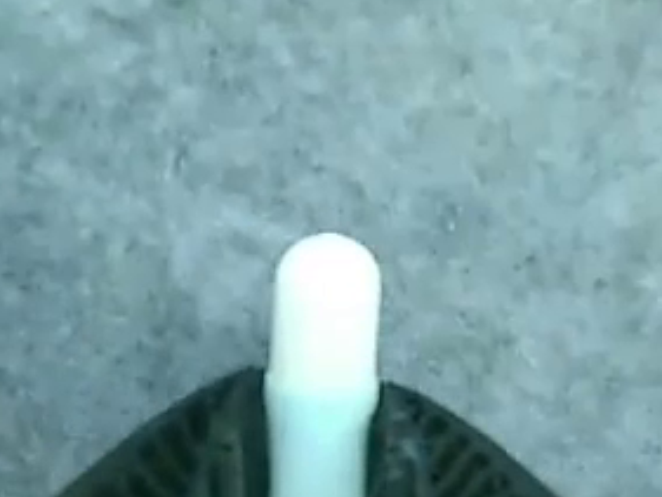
Q: please estimate depth for the point at (1, 90)
(in cm) Just the number.
A: 13.8
Q: please estimate depth for the white pen at (321, 352)
(in cm) Just the number.
A: 12.3
Q: please estimate depth for the point at (533, 326)
(in cm) Just the number.
A: 14.2
Q: please estimate depth for the point at (380, 123)
(in cm) Just the number.
A: 13.6
Q: please estimate depth for the point at (533, 241)
(in cm) Just the number.
A: 13.9
Q: please estimate depth for the point at (83, 126)
(in cm) Just the number.
A: 13.9
